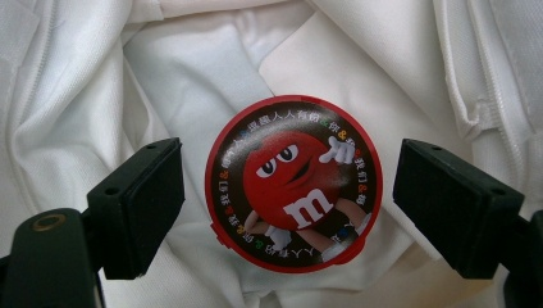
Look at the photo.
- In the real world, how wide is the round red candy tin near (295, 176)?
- 0.062 m.
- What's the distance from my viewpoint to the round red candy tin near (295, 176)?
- 0.097 m.
